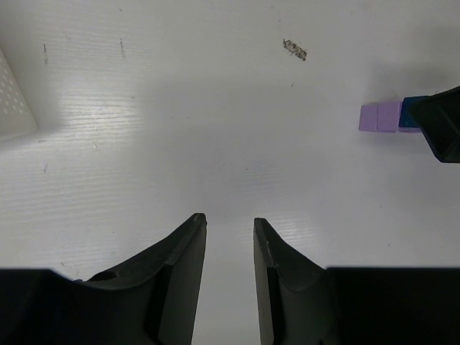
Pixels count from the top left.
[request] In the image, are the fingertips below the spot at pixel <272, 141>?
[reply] Yes.
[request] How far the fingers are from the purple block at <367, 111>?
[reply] About 27.5 cm.
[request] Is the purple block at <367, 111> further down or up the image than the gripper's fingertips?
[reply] Up.
